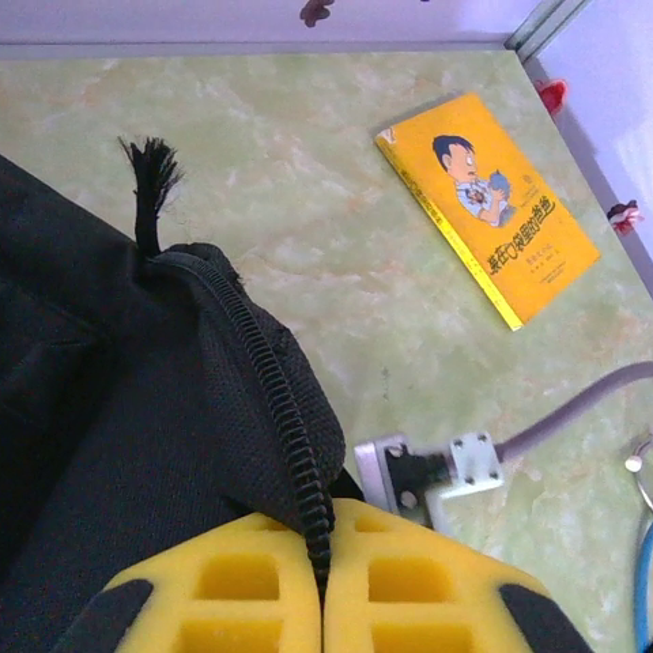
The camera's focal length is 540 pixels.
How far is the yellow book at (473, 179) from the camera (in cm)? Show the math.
Actual span: about 20.8 cm
Edge pixels: (424, 111), (557, 293)
Span in pixels = sqrt((557 - 424)^2 + (293 - 111)^2) = 225 px
Depth = focal length * actual span / span in pixels = 540 * 20.8 / 225 = 49.9 cm
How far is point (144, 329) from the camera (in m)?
0.273
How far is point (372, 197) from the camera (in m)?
0.455
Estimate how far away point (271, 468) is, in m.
0.079
